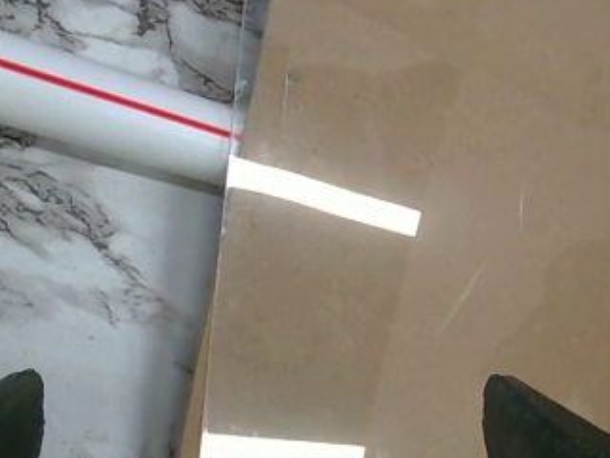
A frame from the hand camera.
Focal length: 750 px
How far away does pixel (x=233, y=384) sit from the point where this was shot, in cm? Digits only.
23.0
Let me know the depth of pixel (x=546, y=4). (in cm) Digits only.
28.7
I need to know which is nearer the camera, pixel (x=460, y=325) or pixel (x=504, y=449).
pixel (x=504, y=449)
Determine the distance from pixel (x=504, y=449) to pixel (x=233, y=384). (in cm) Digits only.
11.3
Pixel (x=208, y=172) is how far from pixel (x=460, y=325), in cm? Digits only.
10.7
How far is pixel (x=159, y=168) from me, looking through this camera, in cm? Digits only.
24.9
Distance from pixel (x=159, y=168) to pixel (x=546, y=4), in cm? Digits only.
15.7
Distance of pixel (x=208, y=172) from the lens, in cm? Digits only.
23.7
